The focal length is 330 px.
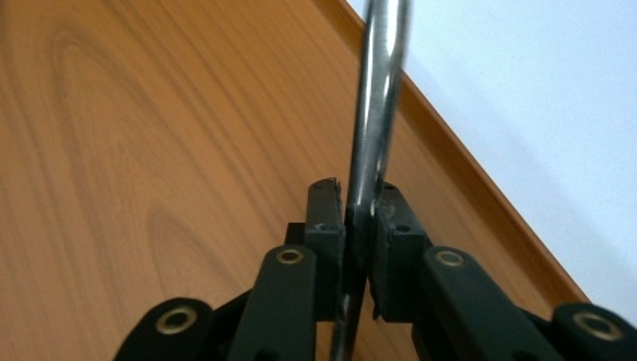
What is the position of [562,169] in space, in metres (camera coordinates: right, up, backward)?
(0.106, 0.005, -0.141)

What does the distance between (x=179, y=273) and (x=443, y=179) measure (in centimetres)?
11.1

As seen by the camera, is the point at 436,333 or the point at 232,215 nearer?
the point at 436,333

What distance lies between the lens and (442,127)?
13.2cm

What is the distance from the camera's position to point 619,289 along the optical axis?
0.127m

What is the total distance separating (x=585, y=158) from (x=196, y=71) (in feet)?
0.587

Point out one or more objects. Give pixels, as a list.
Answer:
- metal handle (379, 91)

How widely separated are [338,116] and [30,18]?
158mm

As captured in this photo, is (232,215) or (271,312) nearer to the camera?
(271,312)

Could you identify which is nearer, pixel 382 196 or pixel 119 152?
pixel 382 196

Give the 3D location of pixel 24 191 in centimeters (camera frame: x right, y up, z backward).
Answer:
(-12.0, -0.5, -13.3)

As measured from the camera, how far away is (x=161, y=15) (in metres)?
0.159

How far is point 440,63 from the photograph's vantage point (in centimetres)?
15.6

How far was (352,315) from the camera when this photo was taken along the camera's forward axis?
87 millimetres

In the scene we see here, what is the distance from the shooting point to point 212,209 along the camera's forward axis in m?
0.131

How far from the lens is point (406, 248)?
2.87 inches

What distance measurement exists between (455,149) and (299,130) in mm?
65

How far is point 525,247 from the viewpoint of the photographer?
12.2 cm
